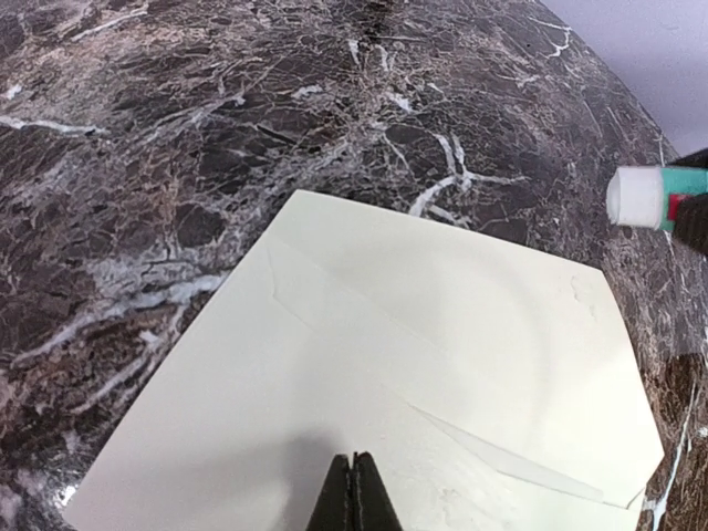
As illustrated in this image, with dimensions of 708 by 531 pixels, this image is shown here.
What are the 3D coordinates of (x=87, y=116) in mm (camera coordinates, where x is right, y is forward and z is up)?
(-101, 117, 59)

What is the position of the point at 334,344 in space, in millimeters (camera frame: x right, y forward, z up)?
(-3, 113, -23)

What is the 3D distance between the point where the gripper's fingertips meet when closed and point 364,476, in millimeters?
17

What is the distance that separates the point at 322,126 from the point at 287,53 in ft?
0.164

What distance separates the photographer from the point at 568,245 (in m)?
0.171

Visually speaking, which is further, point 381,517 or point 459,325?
point 459,325

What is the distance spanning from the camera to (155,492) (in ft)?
0.267

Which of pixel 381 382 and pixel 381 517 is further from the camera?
pixel 381 382

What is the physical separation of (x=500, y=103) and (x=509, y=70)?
0.053 metres

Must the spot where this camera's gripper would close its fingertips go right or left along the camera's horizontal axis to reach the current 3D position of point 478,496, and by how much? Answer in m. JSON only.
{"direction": "right", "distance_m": 0.042}

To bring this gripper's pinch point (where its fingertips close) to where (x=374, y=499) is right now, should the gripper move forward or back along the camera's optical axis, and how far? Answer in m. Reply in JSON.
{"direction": "back", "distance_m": 0.024}

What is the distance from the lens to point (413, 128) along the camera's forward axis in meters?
0.165

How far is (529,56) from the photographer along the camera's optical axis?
0.254 meters

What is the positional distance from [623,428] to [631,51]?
0.485 meters

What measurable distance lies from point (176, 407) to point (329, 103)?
13.3cm

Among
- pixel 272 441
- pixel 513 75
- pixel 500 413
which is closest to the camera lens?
pixel 272 441

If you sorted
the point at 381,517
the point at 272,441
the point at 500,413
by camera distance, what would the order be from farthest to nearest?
the point at 500,413 > the point at 272,441 > the point at 381,517

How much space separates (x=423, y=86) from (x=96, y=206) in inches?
6.43

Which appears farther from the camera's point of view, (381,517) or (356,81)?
(356,81)

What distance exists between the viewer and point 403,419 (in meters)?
0.109

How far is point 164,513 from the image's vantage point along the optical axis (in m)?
0.080

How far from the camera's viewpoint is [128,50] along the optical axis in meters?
0.136

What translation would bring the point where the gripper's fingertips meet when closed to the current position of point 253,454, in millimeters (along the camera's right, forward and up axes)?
(-27, 2, 2)

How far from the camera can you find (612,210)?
11.6cm

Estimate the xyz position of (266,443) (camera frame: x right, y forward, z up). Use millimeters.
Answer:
(-22, 96, -49)

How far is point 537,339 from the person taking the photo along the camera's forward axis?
0.134m

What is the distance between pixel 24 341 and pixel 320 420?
93 millimetres
